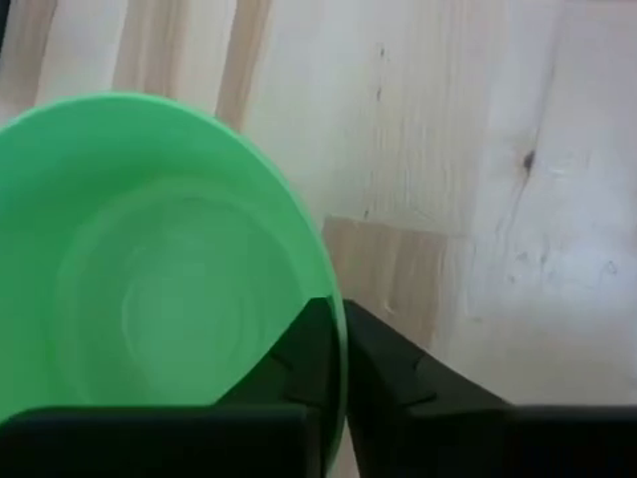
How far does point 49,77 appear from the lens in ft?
0.519

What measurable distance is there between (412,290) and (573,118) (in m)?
0.067

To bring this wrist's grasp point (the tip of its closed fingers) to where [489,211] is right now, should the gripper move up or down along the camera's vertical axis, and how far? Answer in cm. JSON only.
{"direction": "up", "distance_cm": 2.7}

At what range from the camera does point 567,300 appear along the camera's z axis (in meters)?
0.125

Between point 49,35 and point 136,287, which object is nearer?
point 136,287

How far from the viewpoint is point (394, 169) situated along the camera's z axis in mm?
135

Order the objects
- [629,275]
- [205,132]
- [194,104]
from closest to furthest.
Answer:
[205,132] < [629,275] < [194,104]

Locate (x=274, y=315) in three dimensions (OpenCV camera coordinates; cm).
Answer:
(-1.4, 2.4, 13.4)

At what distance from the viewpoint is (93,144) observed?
0.371 feet

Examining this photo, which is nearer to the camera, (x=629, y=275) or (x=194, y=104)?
(x=629, y=275)

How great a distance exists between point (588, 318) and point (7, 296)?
0.168 meters

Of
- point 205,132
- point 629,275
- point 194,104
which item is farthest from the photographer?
point 194,104

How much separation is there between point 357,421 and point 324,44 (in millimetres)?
115

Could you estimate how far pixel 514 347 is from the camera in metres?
0.126

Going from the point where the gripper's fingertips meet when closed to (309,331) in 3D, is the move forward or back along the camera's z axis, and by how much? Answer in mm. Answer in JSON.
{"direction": "back", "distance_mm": 25}

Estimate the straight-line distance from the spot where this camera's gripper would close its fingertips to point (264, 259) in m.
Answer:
0.035

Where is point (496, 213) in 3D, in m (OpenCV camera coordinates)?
(0.052, -0.008, 0.130)

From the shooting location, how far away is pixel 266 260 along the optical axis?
0.135 meters

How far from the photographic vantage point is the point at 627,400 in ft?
0.397

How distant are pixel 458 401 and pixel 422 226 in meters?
0.079

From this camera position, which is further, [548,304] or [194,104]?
[194,104]

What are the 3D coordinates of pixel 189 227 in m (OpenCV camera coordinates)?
(-0.042, -0.004, 0.137)

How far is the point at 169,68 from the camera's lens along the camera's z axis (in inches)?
5.92

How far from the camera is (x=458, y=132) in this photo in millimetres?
133

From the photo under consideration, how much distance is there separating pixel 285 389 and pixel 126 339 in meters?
0.098

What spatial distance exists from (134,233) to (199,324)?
1.45 inches

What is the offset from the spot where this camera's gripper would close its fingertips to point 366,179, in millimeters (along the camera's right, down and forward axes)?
(12, -38, 27)
